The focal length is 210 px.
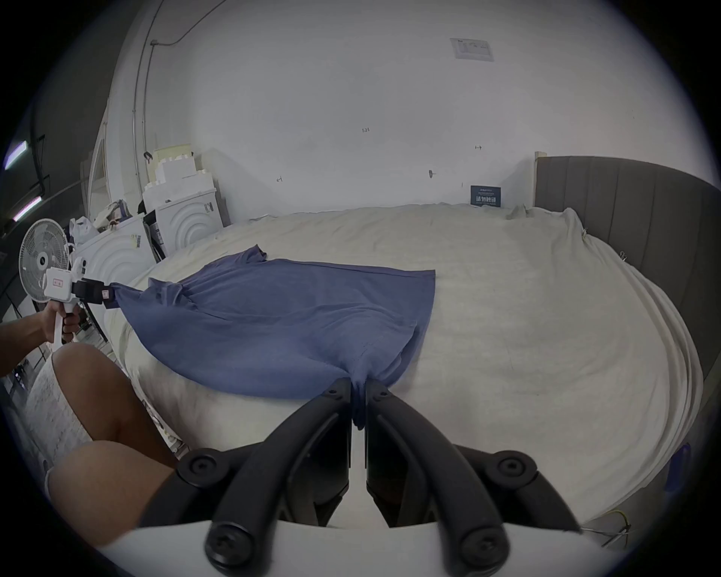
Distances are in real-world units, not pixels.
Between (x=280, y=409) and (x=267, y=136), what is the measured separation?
62.87 inches

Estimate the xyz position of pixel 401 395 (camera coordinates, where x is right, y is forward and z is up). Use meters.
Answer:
(0.040, 0.188, -0.103)

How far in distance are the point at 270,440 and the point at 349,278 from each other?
0.954ft

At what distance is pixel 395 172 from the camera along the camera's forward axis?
1.061m

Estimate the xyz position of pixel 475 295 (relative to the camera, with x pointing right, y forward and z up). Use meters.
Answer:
(0.181, 0.304, -0.011)

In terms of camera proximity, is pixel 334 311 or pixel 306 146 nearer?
pixel 334 311

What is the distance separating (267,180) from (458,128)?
4.149ft

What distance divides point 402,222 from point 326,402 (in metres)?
0.687

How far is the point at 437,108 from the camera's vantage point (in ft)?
2.643

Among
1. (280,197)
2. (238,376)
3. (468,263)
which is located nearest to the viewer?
(238,376)

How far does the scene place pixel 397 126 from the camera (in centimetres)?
92.1

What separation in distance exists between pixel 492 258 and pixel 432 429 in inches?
17.17

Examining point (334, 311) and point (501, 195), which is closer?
point (334, 311)

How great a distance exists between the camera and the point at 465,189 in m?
0.990

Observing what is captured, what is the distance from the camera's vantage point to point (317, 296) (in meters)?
0.307

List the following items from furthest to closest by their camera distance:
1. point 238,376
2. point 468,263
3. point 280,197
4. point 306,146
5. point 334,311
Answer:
point 280,197 → point 306,146 → point 468,263 → point 334,311 → point 238,376

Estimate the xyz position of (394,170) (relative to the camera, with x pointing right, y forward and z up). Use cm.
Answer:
(18.7, 105.6, 65.4)

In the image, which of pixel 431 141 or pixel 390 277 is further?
pixel 431 141

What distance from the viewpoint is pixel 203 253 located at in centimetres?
74.7

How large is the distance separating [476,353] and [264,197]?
1.607m

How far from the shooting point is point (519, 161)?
2.616 feet

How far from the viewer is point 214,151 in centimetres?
126.8

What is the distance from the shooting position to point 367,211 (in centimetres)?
97.1
